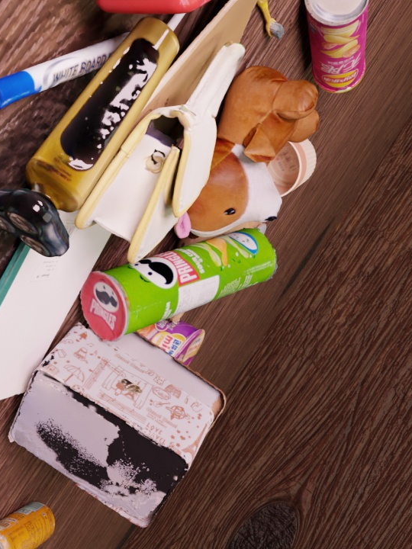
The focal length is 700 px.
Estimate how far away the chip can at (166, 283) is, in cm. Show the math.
Opposite edges: (82, 315), (270, 242)
True size parallel to the image plane: about 21.6 cm
Size in pixels = sqrt((270 - 82)^2 + (315 - 242)^2) = 202 px
Distance from the camera = focal length * true size / size in pixels = 700 * 21.6 / 202 = 74.9 cm
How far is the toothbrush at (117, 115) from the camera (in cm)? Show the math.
Opposite edges: (176, 36), (44, 194)
True size parallel to the image plane: about 14.9 cm
Size in pixels = sqrt((176 - 44)^2 + (194 - 36)^2) = 206 px
Distance from the camera = focal length * true size / size in pixels = 700 * 14.9 / 206 = 50.6 cm
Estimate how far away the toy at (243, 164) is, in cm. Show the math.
Opposite edges: (268, 66), (200, 240)
True size parallel to the image plane: about 19.7 cm
Size in pixels = sqrt((268 - 200)^2 + (240 - 66)^2) = 187 px
Distance from the camera = focal length * true size / size in pixels = 700 * 19.7 / 187 = 73.7 cm
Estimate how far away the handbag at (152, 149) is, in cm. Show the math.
Opposite edges: (243, 45), (116, 235)
True size parallel to the image plane: about 18.2 cm
Size in pixels = sqrt((243 - 116)^2 + (235 - 45)^2) = 229 px
Distance from the camera = focal length * true size / size in pixels = 700 * 18.2 / 229 = 55.6 cm
